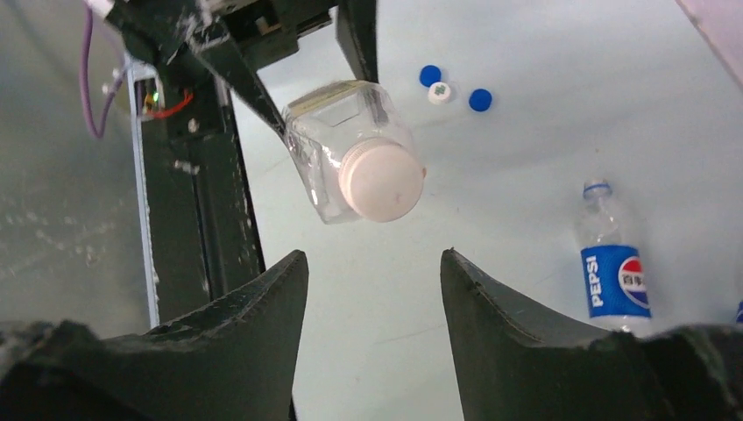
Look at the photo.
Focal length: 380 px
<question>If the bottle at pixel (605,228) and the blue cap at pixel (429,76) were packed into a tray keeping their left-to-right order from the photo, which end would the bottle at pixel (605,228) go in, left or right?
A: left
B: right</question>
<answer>B</answer>
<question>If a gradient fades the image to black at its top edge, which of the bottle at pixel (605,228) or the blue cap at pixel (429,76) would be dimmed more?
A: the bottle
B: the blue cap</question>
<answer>B</answer>
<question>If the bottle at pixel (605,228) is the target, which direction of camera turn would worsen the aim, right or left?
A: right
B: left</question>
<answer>B</answer>
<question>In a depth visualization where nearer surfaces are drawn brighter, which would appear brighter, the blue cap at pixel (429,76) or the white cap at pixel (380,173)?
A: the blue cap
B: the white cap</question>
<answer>B</answer>
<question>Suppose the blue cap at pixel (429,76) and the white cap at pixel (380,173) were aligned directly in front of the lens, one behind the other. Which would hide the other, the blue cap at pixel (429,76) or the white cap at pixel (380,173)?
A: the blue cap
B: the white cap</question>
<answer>B</answer>
